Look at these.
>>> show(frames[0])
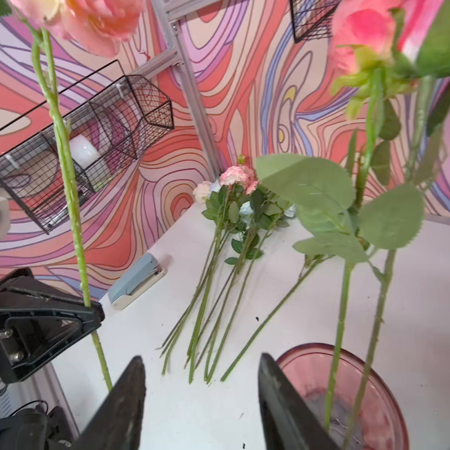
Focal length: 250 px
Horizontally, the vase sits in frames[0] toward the right.
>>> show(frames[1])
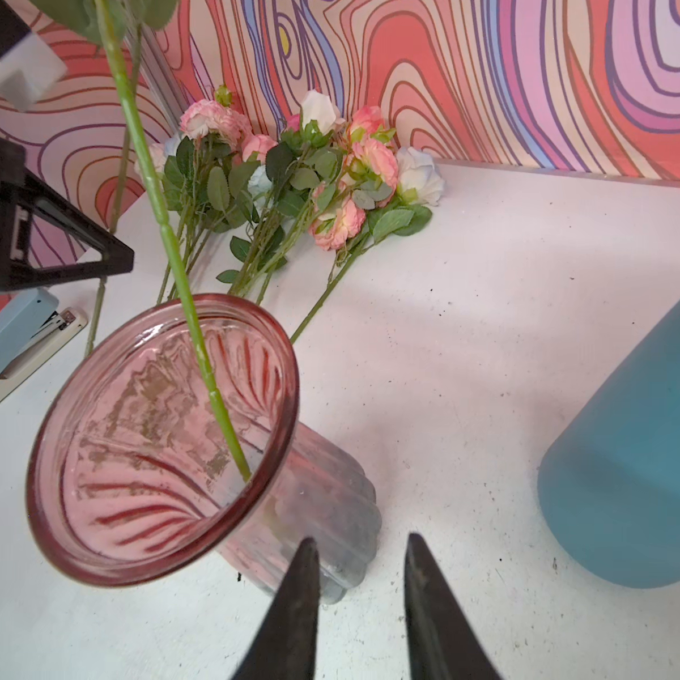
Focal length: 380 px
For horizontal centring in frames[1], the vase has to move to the right.
